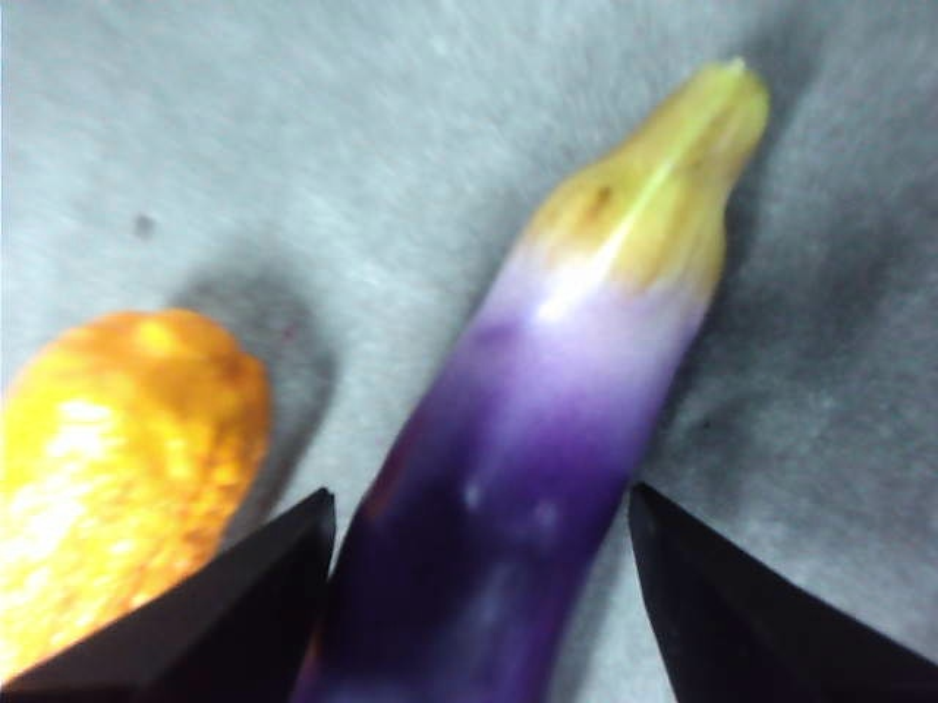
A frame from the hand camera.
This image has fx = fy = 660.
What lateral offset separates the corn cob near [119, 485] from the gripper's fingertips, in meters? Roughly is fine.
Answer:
left by 0.07 m
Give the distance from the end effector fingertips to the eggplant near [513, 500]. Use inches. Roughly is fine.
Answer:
approximately 1 in
